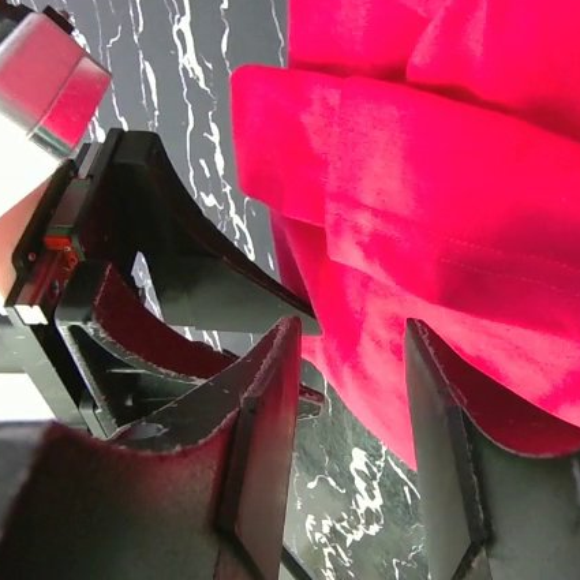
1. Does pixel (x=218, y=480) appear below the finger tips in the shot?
Yes.
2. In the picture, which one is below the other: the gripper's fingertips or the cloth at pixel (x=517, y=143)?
In the picture, the gripper's fingertips are below the cloth at pixel (x=517, y=143).
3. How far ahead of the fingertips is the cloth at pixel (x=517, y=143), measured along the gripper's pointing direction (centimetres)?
Something like 1.7 centimetres.
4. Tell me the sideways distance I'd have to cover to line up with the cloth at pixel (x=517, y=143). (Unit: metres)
It comes to 0.039 metres to the right.
